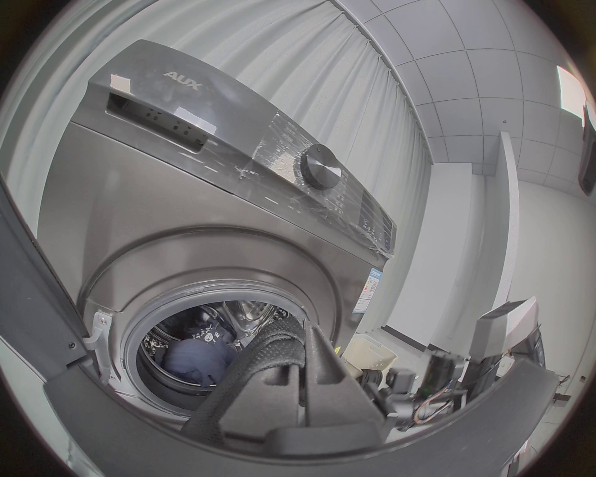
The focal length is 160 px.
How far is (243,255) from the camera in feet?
0.599

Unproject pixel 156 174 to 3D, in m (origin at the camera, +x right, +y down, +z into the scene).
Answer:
(-0.127, -0.056, 0.110)

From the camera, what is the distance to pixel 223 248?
169mm

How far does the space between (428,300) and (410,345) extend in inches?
25.36

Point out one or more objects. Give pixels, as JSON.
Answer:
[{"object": "band", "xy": [261, 360]}]

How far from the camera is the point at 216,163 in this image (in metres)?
0.135

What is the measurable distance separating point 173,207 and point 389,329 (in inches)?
103.67

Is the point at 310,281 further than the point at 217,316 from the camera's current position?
No

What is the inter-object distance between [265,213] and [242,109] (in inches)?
4.57

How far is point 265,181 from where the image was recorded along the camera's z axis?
165mm

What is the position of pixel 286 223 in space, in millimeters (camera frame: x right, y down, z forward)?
(-14, -17, 190)

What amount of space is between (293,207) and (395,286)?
2.184m

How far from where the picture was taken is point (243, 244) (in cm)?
18.0

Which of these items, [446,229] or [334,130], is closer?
[334,130]

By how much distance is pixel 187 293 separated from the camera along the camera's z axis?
148 mm

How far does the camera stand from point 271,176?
0.164m

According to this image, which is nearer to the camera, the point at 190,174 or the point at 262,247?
the point at 190,174

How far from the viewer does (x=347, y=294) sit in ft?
0.964
